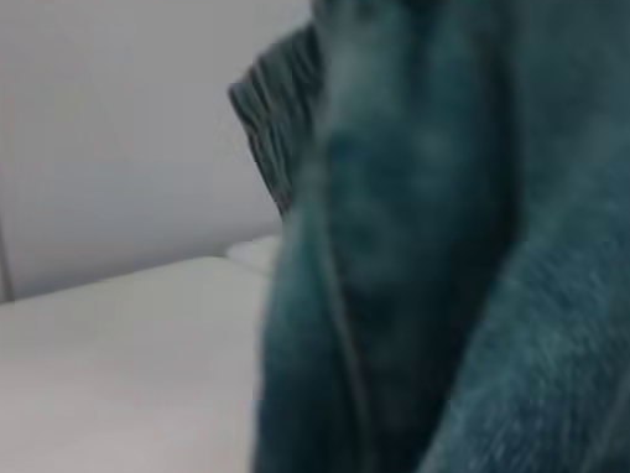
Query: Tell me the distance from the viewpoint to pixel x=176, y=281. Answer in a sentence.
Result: From the lens, pixel x=176, y=281 is about 0.663 meters away.
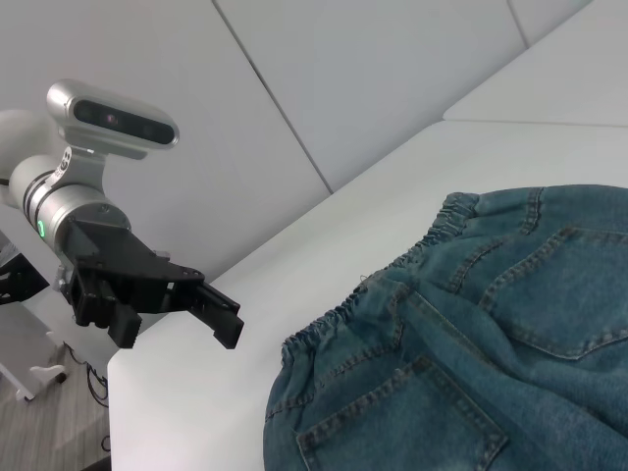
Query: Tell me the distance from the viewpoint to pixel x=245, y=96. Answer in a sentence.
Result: From the lens, pixel x=245, y=96 is about 0.795 meters away.
